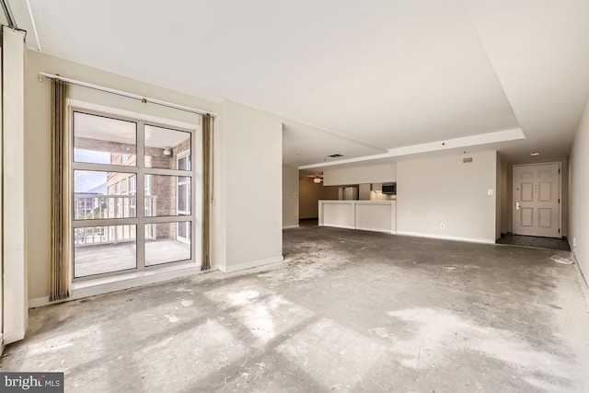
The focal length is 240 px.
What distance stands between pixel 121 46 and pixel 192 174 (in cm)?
181

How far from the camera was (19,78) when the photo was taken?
6.66 ft

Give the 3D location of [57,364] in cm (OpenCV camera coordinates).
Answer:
(-165, 117, 170)

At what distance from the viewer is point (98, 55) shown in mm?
2719

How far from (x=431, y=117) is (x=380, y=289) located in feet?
11.1

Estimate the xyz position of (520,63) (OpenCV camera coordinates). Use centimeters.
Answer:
(222, -130, 239)

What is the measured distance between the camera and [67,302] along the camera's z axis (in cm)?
273

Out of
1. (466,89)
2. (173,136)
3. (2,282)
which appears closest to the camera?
(2,282)

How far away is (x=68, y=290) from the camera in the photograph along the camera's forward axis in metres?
2.75

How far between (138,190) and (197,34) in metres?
2.16

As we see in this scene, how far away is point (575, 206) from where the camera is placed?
4648 millimetres

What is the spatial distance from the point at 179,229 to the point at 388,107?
4.19 meters

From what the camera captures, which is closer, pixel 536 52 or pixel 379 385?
pixel 379 385

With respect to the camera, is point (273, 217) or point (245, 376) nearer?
point (245, 376)

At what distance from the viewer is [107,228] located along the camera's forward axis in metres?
4.70

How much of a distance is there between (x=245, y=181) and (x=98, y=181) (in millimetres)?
1996

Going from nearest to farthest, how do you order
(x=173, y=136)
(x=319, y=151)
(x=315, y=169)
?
1. (x=173, y=136)
2. (x=319, y=151)
3. (x=315, y=169)

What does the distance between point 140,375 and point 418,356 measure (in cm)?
193

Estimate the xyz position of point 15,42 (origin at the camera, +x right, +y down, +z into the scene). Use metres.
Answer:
(-2.34, -1.29, 2.04)

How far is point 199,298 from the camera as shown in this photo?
284 cm

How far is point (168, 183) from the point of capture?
14.2 ft

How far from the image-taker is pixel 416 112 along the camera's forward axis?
14.3ft

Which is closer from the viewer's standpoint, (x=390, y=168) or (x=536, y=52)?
(x=536, y=52)
